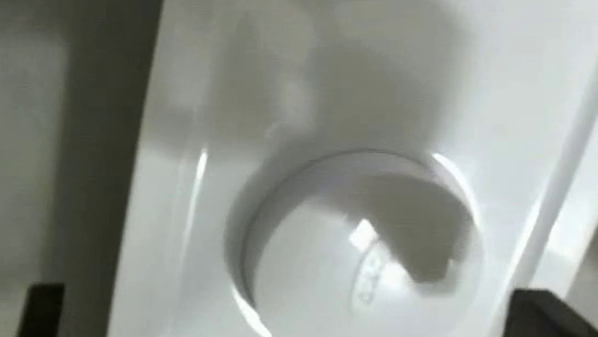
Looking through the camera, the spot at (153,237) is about 0.207 m away.
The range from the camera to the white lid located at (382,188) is 0.198 m.
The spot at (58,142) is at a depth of 0.194 m.
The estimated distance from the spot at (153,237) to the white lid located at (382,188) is 0.059 m.
